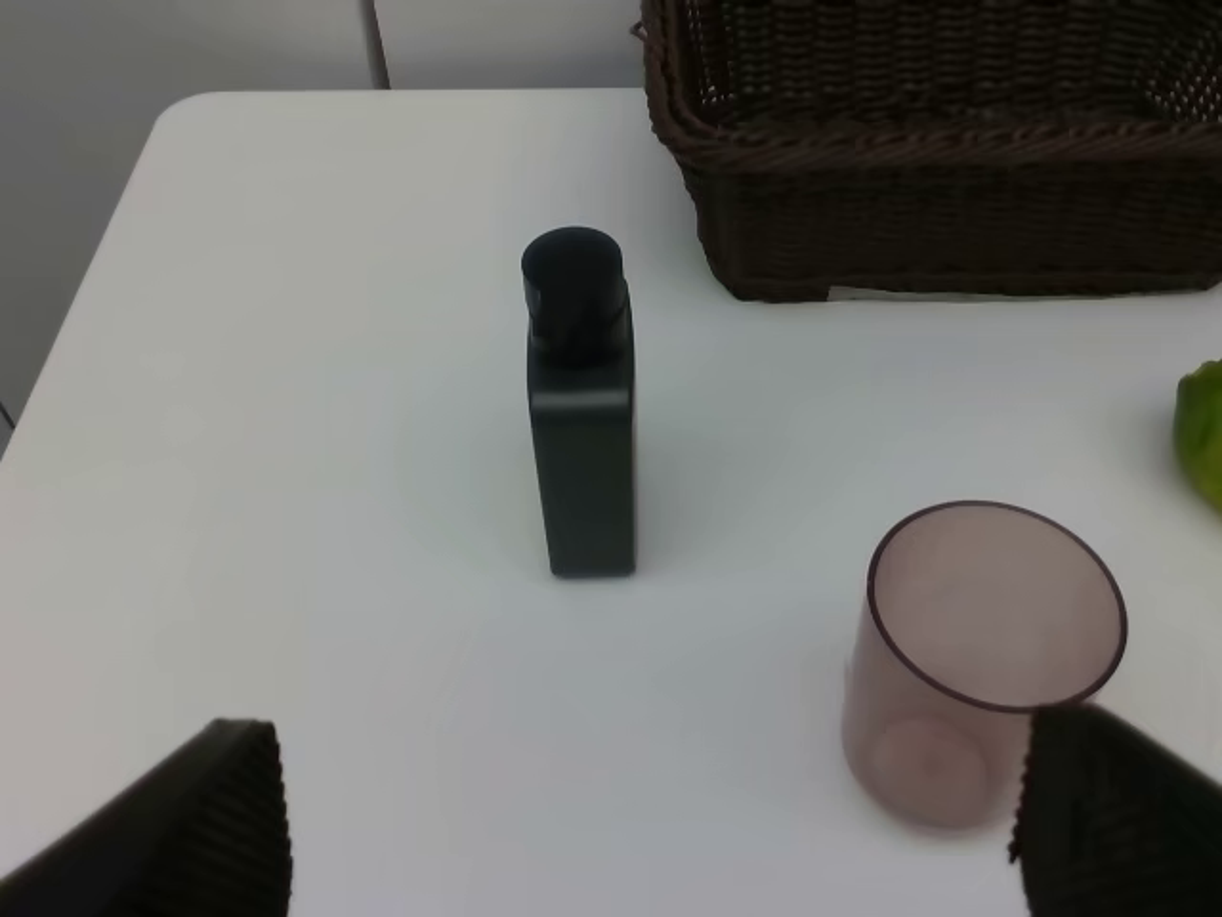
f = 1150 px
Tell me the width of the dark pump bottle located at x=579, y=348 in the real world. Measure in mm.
32
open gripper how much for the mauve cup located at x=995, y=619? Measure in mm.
62
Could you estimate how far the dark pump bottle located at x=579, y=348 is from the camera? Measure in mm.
350
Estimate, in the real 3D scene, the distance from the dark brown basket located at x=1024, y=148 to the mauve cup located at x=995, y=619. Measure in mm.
193
